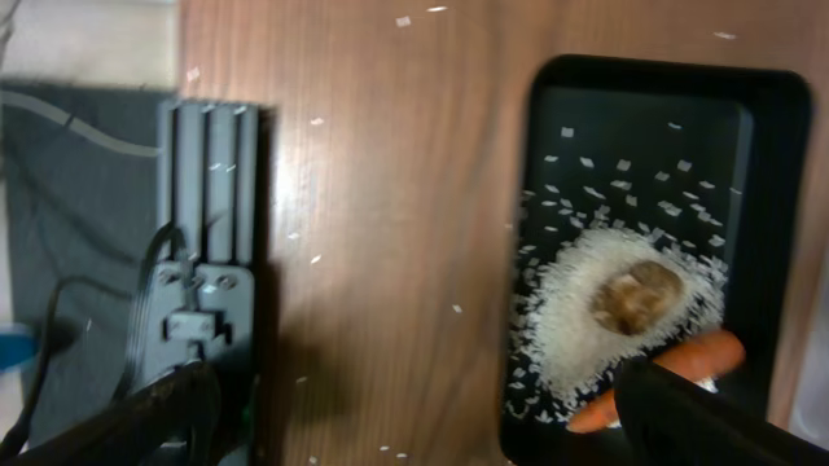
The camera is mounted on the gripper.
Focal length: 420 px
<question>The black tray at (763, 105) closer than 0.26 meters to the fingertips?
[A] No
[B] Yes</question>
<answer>A</answer>
